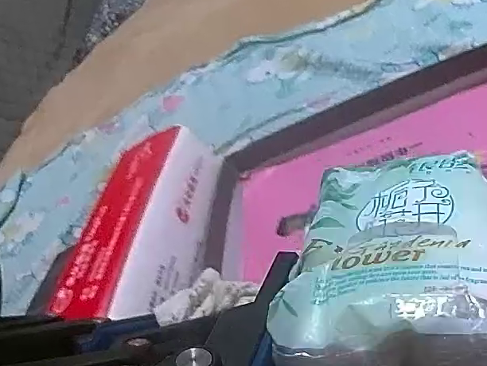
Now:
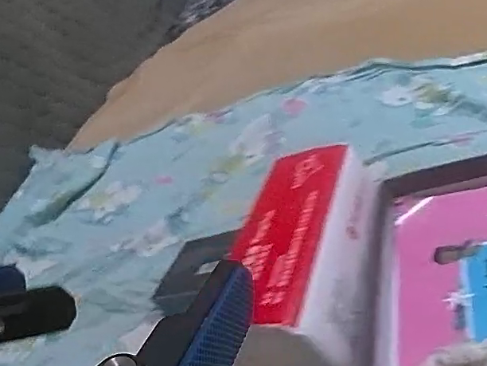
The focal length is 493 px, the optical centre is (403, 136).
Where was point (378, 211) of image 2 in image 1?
[219, 190]
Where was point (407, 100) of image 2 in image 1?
[272, 73]
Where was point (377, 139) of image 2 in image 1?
[242, 118]
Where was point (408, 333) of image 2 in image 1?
hidden
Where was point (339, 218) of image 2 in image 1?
[164, 200]
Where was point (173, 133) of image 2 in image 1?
[71, 153]
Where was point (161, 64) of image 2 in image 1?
[66, 89]
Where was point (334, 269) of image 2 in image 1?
[156, 255]
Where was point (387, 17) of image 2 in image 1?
out of view
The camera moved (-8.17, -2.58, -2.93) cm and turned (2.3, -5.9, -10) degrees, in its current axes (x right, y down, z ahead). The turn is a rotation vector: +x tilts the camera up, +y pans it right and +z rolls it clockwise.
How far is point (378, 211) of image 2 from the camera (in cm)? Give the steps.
Match in image 1: (219, 190)
Lens distortion: too large to triangulate
Depth by eye ~ 37.1 cm
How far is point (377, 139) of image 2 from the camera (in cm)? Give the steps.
Match in image 1: (242, 118)
Lens distortion: too large to triangulate
Depth by eye ~ 52.4 cm
